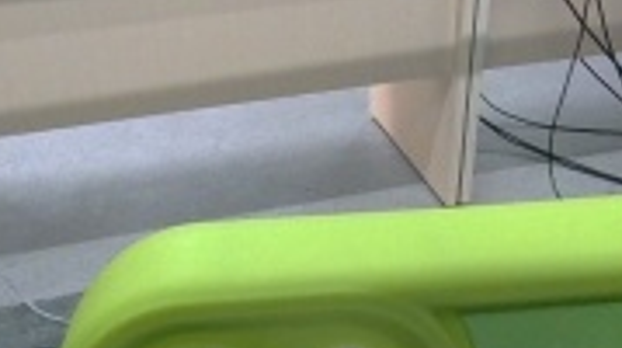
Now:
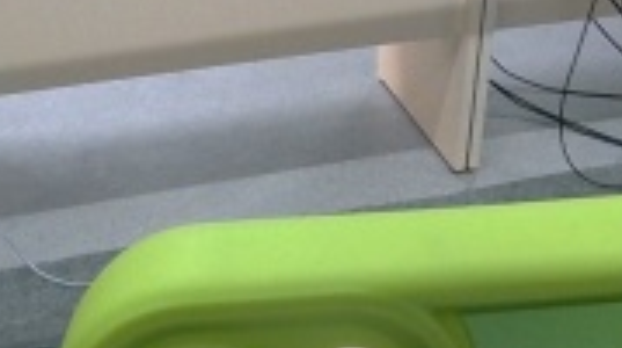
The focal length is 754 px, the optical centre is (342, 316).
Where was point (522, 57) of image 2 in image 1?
[511, 94]
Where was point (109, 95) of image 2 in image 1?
[106, 134]
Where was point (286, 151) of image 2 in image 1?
[281, 188]
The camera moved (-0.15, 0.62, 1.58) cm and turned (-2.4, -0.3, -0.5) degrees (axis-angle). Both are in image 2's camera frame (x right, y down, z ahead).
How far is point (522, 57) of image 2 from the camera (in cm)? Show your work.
Same point in image 1: (511, 94)
Lens distortion: small
Without the rotation = (511, 94) rotated by (2.4, 0.3, 0.5) degrees = (520, 60)
Parallax in y = 60 − 57 = 3 px, too small to triangulate
Depth by eye ≈ 219.9 cm
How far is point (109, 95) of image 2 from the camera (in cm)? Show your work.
Same point in image 1: (106, 134)
Lens distortion: small
Without the rotation = (106, 134) rotated by (2.4, 0.3, 0.5) degrees = (109, 98)
Parallax in y = 98 − 95 = 3 px, too small to triangulate
Depth by eye ≈ 209.5 cm
